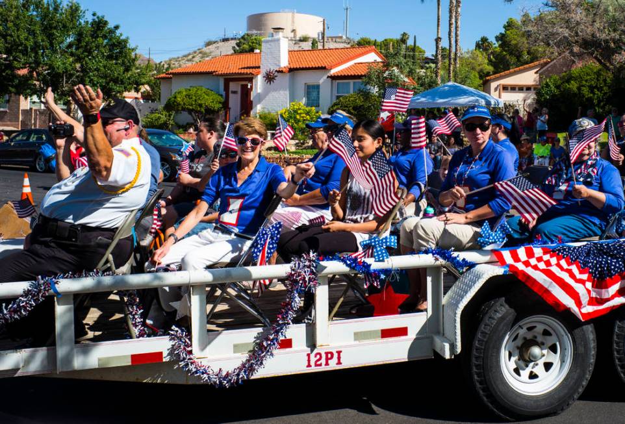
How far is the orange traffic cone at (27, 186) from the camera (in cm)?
750.4
